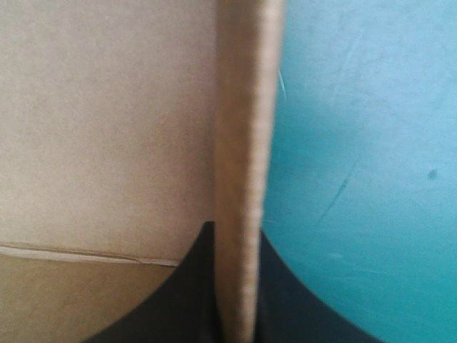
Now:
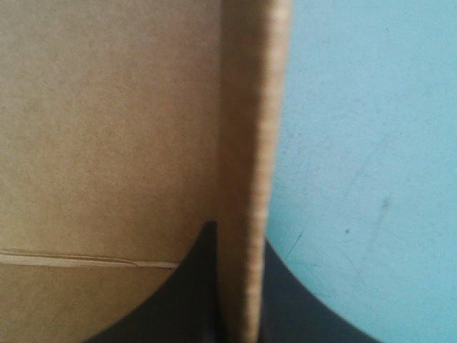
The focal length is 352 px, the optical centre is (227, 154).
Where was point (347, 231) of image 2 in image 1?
[434, 177]
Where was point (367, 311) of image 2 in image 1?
[454, 295]
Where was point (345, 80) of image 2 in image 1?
out of view
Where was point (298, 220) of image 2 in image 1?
[340, 165]
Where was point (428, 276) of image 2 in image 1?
out of view
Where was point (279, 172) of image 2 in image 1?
[301, 79]
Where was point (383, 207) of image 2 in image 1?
out of view
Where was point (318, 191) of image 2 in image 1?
[380, 110]
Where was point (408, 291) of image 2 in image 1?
out of view
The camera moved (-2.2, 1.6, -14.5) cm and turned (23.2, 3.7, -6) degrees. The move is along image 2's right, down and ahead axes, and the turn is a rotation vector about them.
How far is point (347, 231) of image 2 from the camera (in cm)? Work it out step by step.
Same point in image 1: (434, 177)
Lens distortion: small
With the camera's turn undone = (434, 177) rotated by (-23.2, -3.7, 6) degrees = (417, 353)
Disparity in y = 353 − 231 = 122 px
Pixels from centre = 353 − 154 = 199 px
Depth = (focal length × move down − pixels from centre × move ahead) / disparity = (352 × 1.6 − 199 × (-14.5)) / 122 = (563.2 − (-2885.5)) / 122 = 3448.7 / 122 = 28.3 cm
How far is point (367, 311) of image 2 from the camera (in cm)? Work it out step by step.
Same point in image 1: (454, 295)
Lens distortion: small
With the camera's turn undone = (454, 295) rotated by (-23.2, -3.7, 6) degrees = (460, 526)
Disparity in y = 526 − 311 = 215 px
Pixels from centre = 526 − 154 = 372 px
Depth = (focal length × move down − pixels from centre × move ahead) / disparity = (352 × 1.6 − 372 × (-14.5)) / 215 = (563.2 − (-5394)) / 215 = 5957.2 / 215 = 27.7 cm
